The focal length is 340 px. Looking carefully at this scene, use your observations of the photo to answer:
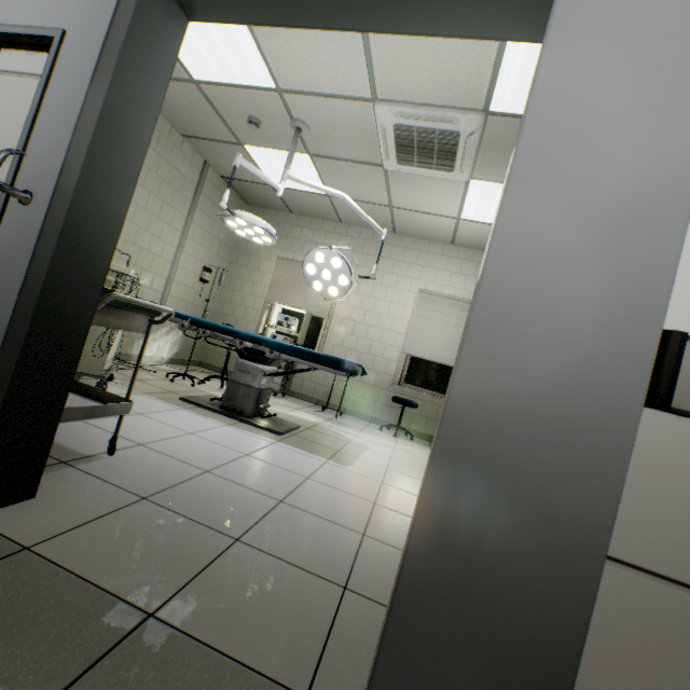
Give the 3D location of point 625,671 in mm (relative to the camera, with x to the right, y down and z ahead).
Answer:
(630, 731, 773)

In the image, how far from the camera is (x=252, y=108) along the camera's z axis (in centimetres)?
384

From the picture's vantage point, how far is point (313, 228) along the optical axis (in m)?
6.48

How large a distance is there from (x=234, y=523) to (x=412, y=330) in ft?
15.4

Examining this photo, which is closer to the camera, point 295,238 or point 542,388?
point 542,388

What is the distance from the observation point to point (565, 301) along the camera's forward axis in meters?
0.81

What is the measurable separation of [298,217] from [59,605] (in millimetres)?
6431

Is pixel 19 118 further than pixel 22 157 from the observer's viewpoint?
Yes

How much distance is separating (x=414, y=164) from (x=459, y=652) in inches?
164

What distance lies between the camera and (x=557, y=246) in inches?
32.4

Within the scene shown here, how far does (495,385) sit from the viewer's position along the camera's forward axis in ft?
2.68

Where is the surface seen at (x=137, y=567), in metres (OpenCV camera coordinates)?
(-0.71, 0.76, 1.18)

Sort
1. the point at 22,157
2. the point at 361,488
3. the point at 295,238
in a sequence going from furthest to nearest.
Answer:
the point at 295,238, the point at 361,488, the point at 22,157

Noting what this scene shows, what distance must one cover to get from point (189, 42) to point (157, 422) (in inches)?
135

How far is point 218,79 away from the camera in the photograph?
3539 mm

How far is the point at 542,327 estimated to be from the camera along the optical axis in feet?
2.66

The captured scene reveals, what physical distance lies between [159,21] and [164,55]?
0.34ft

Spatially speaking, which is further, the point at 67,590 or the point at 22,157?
the point at 22,157

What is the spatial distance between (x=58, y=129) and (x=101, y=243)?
384 millimetres

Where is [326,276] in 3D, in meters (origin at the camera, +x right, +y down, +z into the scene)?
(-0.21, -0.78, 3.93)

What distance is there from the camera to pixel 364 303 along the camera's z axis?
6125 mm

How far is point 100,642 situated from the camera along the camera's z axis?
898 mm

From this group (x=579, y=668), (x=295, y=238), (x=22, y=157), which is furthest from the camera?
(x=295, y=238)
